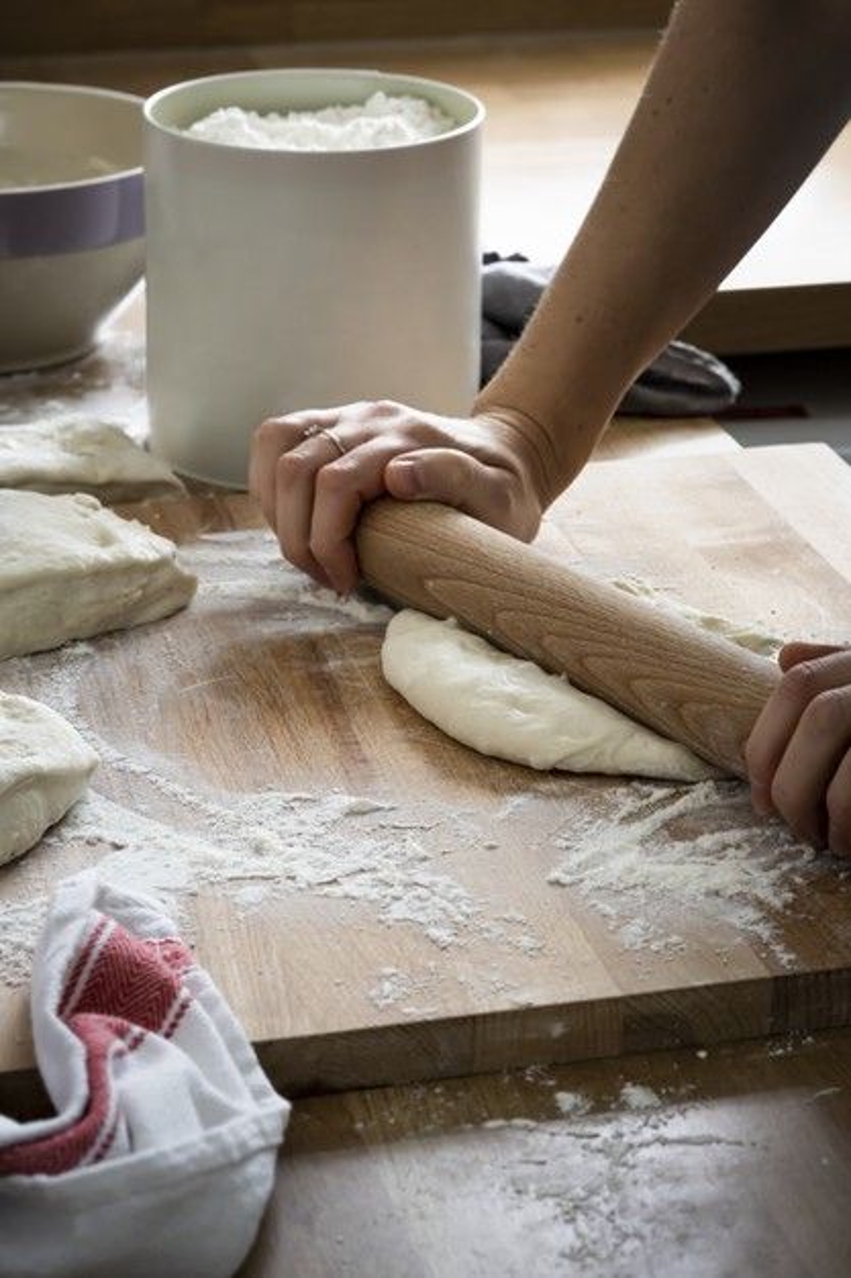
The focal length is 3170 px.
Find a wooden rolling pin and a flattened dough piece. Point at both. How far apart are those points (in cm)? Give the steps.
Wooden rolling pin: at (570, 625), depth ≈ 157.0 cm
Flattened dough piece: at (521, 707), depth ≈ 155.5 cm
Gap in the image plane ≈ 4.7 cm
Depth gap = 157.0 - 155.5 = 1.5 cm
Distance = √(gap in the image plane² + depth gap²) = √(4.7² + 1.5²) = 4.9 cm
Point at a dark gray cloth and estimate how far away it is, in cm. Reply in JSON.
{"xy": [647, 392], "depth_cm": 195.0}
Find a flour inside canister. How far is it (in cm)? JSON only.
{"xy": [327, 125], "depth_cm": 184.2}
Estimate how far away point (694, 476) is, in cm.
183.8
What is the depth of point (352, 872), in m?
1.447
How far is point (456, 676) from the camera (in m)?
1.578
